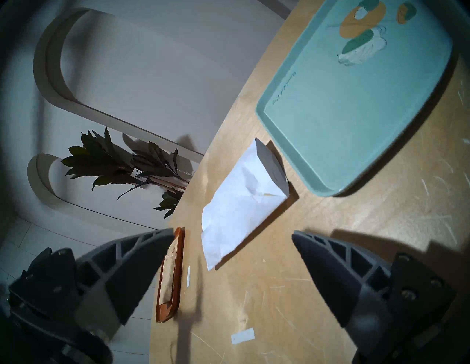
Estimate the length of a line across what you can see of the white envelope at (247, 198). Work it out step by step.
True size ≈ 17.2 cm
Edge pixels: (204, 257), (277, 159)
Apparent size = √((277 - 204)² + (257 - 159)²) = 122 px
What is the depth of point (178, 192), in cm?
157.6
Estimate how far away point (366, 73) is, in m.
0.136
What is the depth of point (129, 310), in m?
0.065
